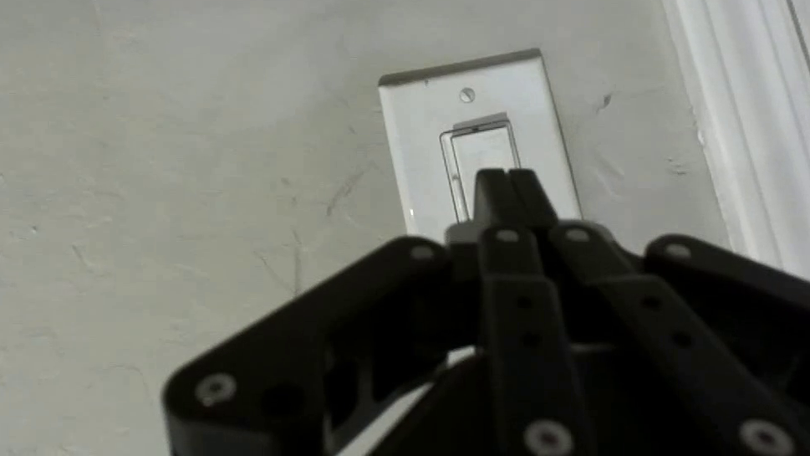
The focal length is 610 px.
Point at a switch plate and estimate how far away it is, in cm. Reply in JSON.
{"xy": [484, 97], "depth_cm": 28.8}
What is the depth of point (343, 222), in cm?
27.7
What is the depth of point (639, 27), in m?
0.30
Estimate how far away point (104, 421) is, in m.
0.26
